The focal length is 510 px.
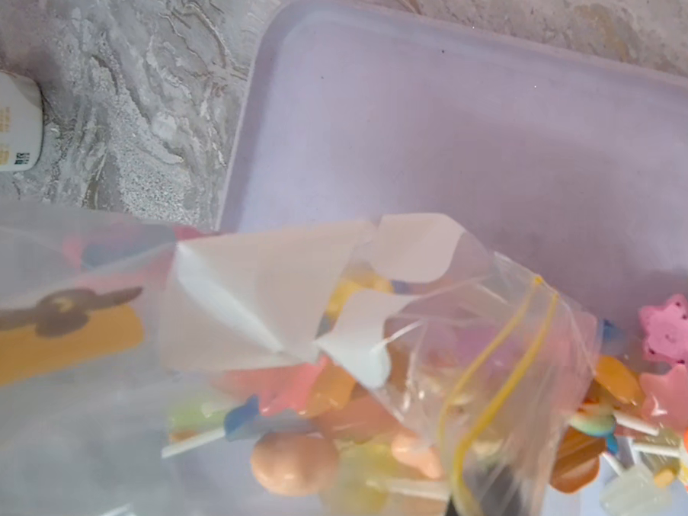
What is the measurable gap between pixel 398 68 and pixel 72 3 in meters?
0.288

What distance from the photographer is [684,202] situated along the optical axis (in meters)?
0.158

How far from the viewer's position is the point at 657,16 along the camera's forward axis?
0.162 m

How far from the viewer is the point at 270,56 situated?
0.912 feet

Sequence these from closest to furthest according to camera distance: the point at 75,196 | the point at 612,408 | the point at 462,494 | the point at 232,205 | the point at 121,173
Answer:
the point at 462,494 < the point at 612,408 < the point at 232,205 < the point at 121,173 < the point at 75,196

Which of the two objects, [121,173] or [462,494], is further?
[121,173]

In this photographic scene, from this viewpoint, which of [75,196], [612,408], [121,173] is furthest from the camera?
[75,196]

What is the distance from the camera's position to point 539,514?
0.081 m

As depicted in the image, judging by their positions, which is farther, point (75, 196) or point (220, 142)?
point (75, 196)

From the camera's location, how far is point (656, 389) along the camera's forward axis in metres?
0.157

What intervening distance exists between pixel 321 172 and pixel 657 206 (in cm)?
16.2

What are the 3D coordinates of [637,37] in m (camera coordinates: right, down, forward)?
(0.109, -0.077, 0.167)

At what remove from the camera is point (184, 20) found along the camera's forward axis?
13.13 inches

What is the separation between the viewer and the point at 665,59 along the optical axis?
0.528ft

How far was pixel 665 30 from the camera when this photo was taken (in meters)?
0.160

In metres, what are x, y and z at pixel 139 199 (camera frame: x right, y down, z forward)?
(-0.123, -0.038, 0.371)

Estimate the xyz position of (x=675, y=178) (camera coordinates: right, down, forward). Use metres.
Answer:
(0.117, -0.026, 0.159)

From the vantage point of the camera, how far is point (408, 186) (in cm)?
23.4

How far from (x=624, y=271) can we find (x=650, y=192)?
29mm

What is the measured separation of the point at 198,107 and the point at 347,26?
0.119 meters

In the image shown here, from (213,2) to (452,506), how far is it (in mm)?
306

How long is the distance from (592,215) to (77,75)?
37.3 cm

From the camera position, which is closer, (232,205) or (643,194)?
(643,194)
